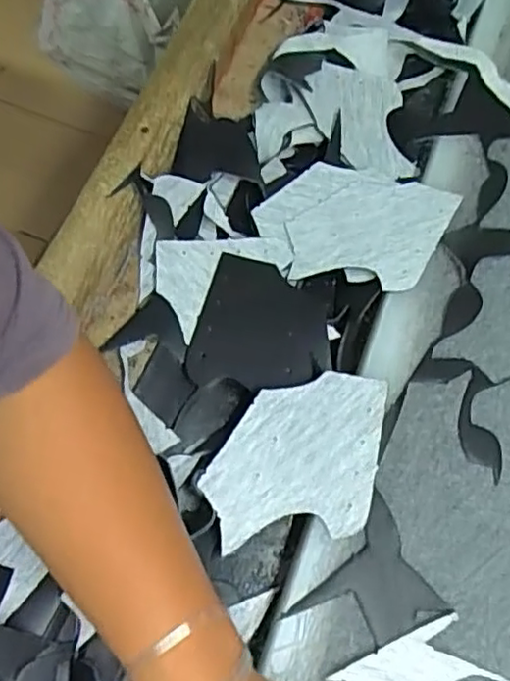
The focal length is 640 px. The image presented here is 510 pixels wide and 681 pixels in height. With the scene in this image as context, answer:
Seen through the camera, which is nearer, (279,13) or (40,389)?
(40,389)

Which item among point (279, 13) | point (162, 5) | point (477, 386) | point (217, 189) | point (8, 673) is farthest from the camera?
point (162, 5)

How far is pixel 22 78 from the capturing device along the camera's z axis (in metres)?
1.628

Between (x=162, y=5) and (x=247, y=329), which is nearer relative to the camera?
(x=247, y=329)

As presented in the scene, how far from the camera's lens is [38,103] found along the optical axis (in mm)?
1642

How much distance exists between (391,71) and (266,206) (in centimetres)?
19.7

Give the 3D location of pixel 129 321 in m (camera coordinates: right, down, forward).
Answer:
(-0.091, -0.014, 0.461)

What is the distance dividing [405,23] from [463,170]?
0.193 metres

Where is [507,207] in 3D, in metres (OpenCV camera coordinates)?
(0.198, -0.105, 0.512)

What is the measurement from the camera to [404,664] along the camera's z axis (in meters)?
0.371

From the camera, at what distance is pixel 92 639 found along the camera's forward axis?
383 millimetres

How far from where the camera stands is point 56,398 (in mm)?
308

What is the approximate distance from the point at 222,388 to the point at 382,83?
0.312 m

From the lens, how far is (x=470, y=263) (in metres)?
0.492

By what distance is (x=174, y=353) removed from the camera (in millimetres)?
456

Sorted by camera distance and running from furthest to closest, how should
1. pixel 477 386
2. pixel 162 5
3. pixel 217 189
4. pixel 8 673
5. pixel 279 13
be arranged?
pixel 162 5, pixel 279 13, pixel 217 189, pixel 477 386, pixel 8 673

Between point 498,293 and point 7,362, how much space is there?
1.166 feet

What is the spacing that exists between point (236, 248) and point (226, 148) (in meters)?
0.089

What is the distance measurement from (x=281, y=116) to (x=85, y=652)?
41.1 cm

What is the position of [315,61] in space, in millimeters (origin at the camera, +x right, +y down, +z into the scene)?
(51, -238, 549)

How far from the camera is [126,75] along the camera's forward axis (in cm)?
150.2

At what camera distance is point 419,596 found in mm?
392

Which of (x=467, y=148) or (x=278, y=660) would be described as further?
(x=467, y=148)
